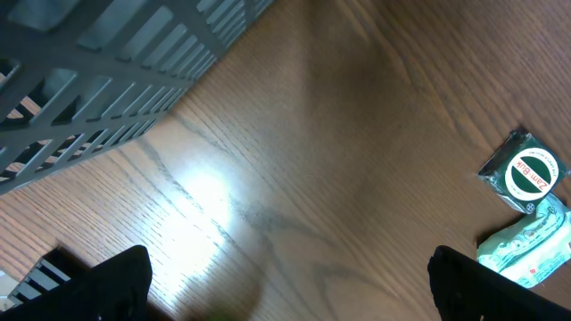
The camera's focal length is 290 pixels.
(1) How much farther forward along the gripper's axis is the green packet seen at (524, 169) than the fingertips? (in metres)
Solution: 0.193
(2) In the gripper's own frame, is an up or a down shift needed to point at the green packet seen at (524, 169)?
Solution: down
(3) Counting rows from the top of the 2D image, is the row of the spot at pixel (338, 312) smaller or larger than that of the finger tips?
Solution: larger
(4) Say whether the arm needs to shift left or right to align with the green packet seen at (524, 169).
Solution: right
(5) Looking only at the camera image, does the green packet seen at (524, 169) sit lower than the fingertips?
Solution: no
